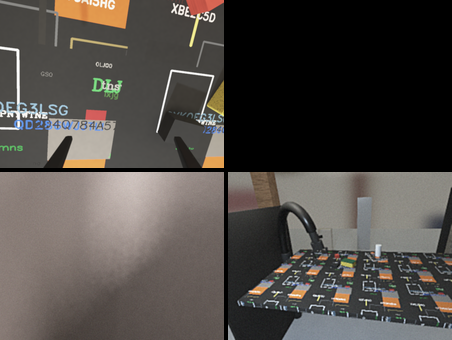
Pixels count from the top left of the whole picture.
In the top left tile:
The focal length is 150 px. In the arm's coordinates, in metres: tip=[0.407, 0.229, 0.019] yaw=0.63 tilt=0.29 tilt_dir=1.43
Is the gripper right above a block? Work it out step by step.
Block: at (180, 129)
Spot straight below the gripper: (113, 108)
Gap right in the picture: about 0.083 m
Gap up in the picture: about -0.027 m
Picture right, in the arm's axes = (cos(yaw), sin(yaw)) = (cos(0.63), sin(0.63)) = (0.808, 0.589)
Picture up, in the arm's axes = (-sin(yaw), cos(yaw)) = (-0.589, 0.808)
Move = gap right * picture right + gap up * picture up = 0.083 * (0.808, 0.589) + (-0.027) * (-0.589, 0.808) = (0.083, 0.027) m
New position = tip + move = (0.407, 0.229) + (0.083, 0.027) = (0.490, 0.256) m
Length of the move = sqrt(0.083^2 + 0.027^2) = 0.087 m
Lined up (within 0.02 m)? 0.087 >= 0.02, so no
